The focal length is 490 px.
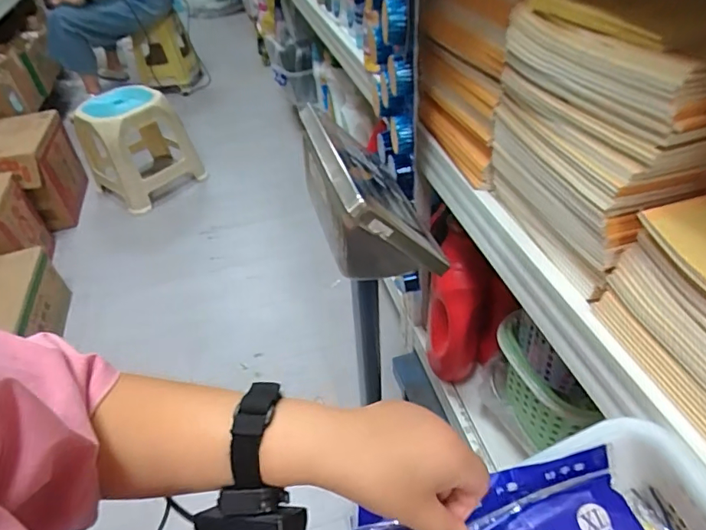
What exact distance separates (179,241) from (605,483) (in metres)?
1.555

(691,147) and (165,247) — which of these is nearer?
(691,147)

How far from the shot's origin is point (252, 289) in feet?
4.842

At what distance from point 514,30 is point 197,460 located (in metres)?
0.427

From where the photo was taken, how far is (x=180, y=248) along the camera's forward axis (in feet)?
5.418

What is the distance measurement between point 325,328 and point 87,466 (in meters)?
1.102

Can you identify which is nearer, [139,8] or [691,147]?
[691,147]

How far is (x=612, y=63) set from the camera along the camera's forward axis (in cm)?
34.7

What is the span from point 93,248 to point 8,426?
64.47 inches

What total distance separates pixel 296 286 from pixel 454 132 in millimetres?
937

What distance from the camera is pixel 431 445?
1.063 feet

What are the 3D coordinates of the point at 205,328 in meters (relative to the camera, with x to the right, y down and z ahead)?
(-0.458, 0.199, 1.509)

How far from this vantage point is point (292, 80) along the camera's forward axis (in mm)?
2072

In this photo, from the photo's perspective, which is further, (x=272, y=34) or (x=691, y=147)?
(x=272, y=34)

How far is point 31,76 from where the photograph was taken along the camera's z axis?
2.097 m

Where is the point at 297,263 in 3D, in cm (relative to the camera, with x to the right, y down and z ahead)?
(-17.6, -0.4, 154.4)

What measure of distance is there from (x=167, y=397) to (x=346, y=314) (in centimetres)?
105.0

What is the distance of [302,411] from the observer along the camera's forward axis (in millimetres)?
330

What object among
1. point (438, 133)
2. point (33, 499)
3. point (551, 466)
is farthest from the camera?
point (438, 133)

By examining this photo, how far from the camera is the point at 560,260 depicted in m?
0.466

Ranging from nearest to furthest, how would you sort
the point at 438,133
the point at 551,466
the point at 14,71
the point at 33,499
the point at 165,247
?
the point at 33,499 → the point at 551,466 → the point at 438,133 → the point at 165,247 → the point at 14,71

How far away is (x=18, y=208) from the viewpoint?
4.835 ft

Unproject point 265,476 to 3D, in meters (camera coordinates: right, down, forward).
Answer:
(-0.056, 0.134, 0.309)
